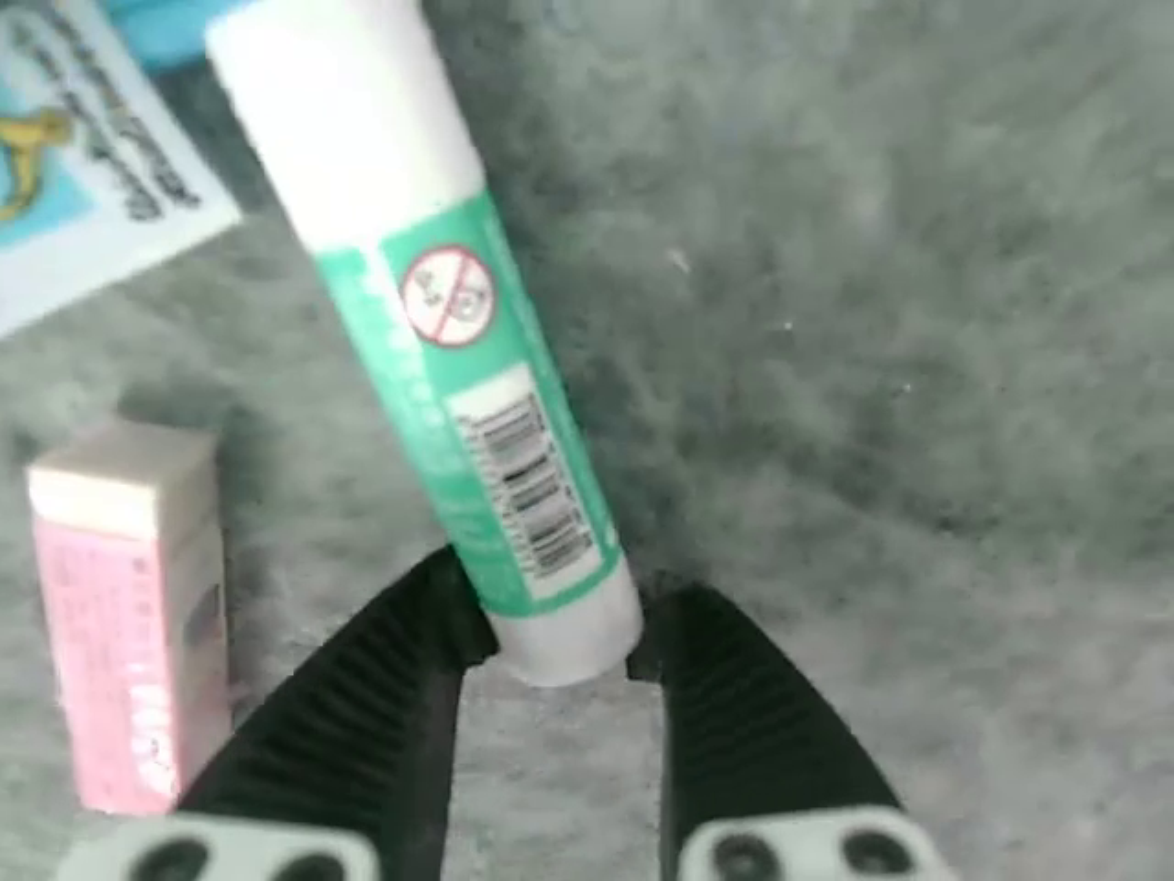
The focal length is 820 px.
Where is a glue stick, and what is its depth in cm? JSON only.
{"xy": [457, 331], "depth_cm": 8.8}
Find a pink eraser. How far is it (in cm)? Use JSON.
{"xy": [129, 624], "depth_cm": 10.5}
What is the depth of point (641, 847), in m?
0.14
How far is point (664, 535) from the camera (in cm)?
11.6
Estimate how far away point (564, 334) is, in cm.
10.3
